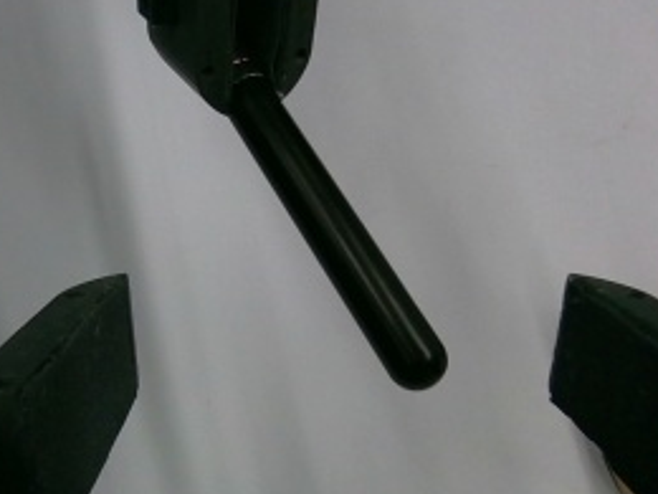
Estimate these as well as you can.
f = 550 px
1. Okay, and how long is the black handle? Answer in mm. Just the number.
76
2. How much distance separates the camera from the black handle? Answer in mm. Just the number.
105
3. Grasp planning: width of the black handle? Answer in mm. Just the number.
11
